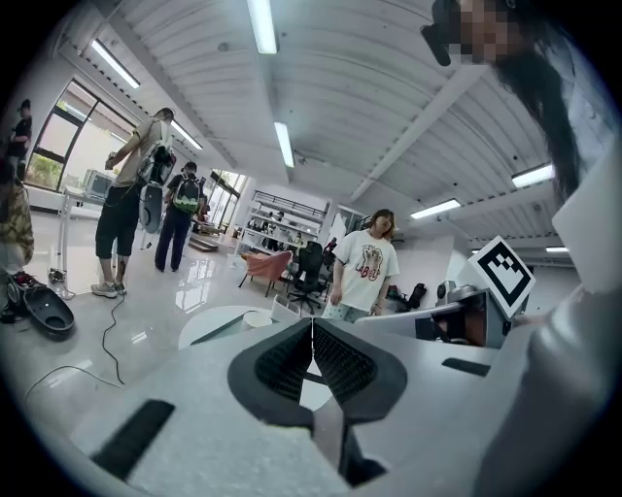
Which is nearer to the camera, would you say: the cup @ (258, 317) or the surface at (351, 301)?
It looks like the cup @ (258, 317) is nearer.
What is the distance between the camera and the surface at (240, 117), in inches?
I'd say 77.7 inches.
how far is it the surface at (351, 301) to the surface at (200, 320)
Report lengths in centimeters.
Approximately 96.8 centimeters.
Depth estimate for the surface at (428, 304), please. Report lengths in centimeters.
Estimated at 344.0 centimeters.
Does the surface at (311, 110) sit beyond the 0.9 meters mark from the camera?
yes
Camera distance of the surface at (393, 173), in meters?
It's about 2.338 meters away.
